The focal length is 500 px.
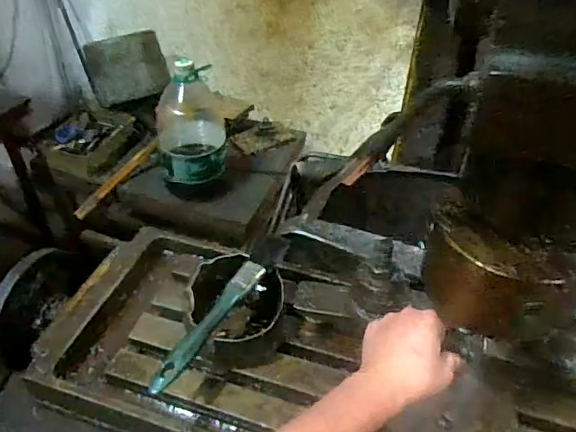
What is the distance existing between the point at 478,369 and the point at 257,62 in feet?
4.798

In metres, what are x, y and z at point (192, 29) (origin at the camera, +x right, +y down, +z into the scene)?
(-0.340, -0.662, 1.795)

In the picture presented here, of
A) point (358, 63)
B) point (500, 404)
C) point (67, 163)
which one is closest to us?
point (500, 404)

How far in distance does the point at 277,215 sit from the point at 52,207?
1.162 meters

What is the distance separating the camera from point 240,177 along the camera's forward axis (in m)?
1.540

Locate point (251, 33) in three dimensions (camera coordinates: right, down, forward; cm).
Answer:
(-12.2, -61.4, 170.1)

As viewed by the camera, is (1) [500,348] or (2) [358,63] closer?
(1) [500,348]

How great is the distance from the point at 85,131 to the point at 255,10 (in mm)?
664

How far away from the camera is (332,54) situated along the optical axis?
1.701 meters

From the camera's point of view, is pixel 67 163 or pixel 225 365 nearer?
pixel 225 365

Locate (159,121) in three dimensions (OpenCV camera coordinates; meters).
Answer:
(-0.337, -0.247, 1.322)

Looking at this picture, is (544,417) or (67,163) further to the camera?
(67,163)

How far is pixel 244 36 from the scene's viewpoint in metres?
1.720

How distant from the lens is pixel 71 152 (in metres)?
1.483

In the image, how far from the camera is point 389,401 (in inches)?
15.98

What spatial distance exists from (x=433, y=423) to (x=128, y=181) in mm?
1279

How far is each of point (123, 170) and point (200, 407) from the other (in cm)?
115.8

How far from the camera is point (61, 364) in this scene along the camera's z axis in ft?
1.742

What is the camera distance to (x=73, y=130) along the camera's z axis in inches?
58.51

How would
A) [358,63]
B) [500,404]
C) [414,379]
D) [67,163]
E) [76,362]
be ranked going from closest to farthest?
[414,379] < [500,404] < [76,362] < [67,163] < [358,63]

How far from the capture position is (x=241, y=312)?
0.573 metres

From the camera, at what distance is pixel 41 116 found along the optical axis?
200.2 centimetres

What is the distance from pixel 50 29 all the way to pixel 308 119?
3.355ft
